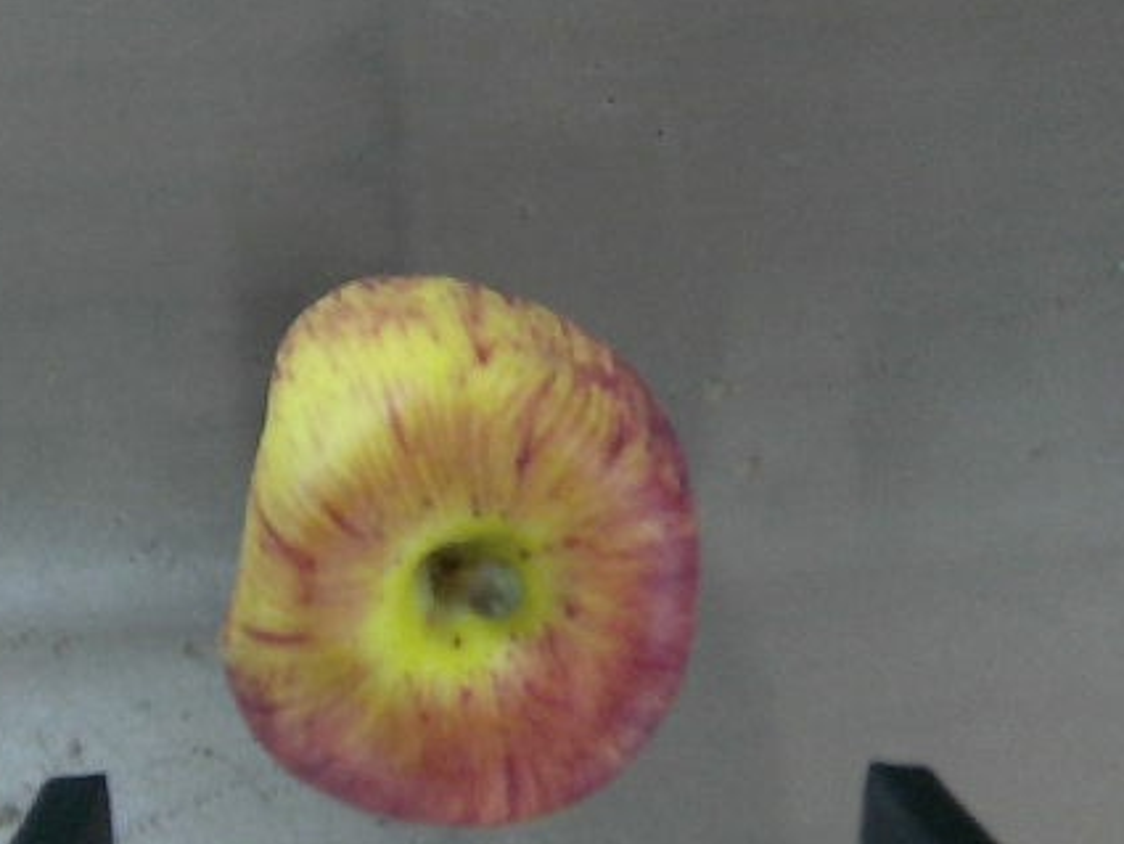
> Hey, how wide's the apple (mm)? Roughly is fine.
54
